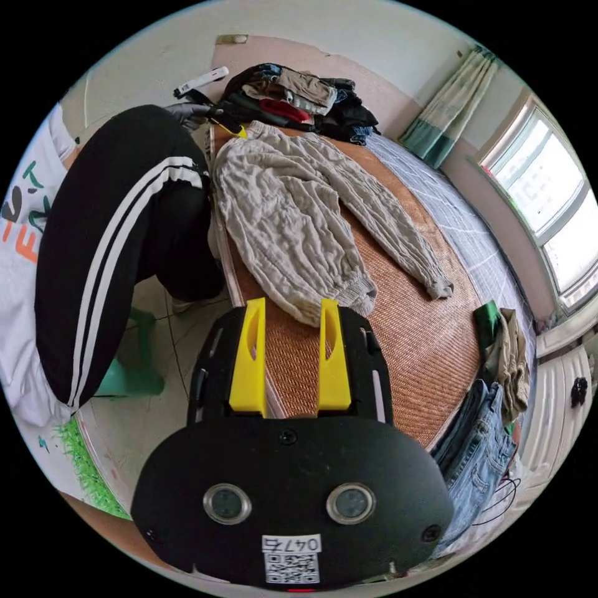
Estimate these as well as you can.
> Judging by depth only, is the point at column 148, row 243 nearer to the viewer than the point at column 156, row 300?
A: Yes B: No
A
> Judging by depth only, is the point at column 175, row 368 nearer to the viewer than the point at column 317, row 190?
A: No B: Yes
A
> Judging by depth only, is the point at column 362, row 220 nearer to the viewer than the point at column 248, row 179?
A: Yes B: No
B
